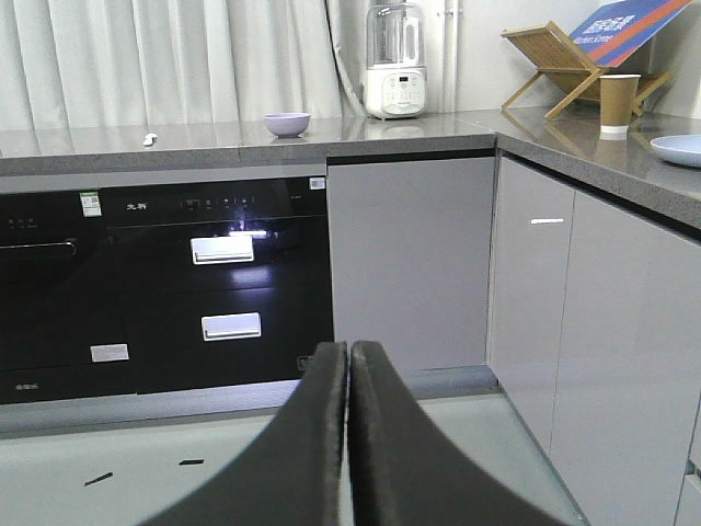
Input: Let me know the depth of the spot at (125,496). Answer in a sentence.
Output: From the lens, the spot at (125,496) is about 1.39 meters away.
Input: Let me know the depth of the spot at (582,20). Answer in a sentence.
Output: From the lens, the spot at (582,20) is about 1.99 meters away.
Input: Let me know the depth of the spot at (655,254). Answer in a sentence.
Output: From the lens, the spot at (655,254) is about 0.83 meters away.
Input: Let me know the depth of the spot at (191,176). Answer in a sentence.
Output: From the lens, the spot at (191,176) is about 1.43 meters away.
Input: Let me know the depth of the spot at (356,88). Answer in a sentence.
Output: From the lens, the spot at (356,88) is about 2.03 meters away.
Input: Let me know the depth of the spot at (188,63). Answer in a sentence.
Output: From the lens, the spot at (188,63) is about 1.92 meters away.
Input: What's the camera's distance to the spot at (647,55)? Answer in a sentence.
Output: The estimated depth of the spot at (647,55) from the camera is 1.74 meters.
